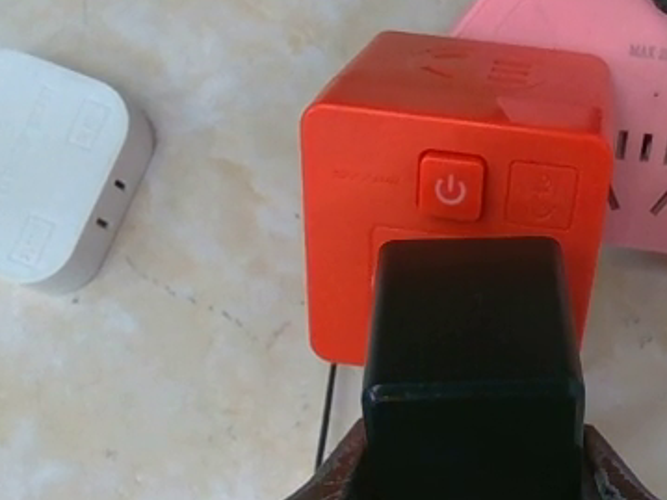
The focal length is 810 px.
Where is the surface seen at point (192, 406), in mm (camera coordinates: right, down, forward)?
(-41, 47, 251)

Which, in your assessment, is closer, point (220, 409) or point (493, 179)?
point (493, 179)

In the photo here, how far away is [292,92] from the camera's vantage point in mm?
268

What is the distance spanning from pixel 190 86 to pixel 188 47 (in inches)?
0.52

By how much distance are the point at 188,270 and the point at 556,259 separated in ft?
0.498

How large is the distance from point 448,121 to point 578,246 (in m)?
0.034

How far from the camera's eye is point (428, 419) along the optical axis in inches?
4.36

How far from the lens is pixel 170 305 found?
0.260 meters

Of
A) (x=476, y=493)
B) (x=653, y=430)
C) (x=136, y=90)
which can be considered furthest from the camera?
(x=136, y=90)

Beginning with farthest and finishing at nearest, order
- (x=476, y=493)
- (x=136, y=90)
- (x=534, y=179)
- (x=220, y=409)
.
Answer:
(x=136, y=90)
(x=220, y=409)
(x=534, y=179)
(x=476, y=493)

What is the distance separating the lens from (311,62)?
0.881 feet

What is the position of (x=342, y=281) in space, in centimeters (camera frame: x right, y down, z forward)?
(0.2, 0.7, 16.7)

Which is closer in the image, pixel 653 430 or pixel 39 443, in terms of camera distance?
pixel 653 430

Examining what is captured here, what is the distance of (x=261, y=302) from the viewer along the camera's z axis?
254 millimetres

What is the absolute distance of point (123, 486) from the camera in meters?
0.250

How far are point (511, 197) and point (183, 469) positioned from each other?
0.477 feet

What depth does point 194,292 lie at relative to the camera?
0.259 metres

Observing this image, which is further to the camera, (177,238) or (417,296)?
(177,238)

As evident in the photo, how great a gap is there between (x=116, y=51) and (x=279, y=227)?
0.263 ft

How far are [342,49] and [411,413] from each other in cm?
17.9

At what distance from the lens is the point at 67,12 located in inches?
11.45

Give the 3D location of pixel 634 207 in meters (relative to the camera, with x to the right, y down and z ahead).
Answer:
(0.079, -0.012, 0.203)

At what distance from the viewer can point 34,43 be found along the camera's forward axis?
291 mm
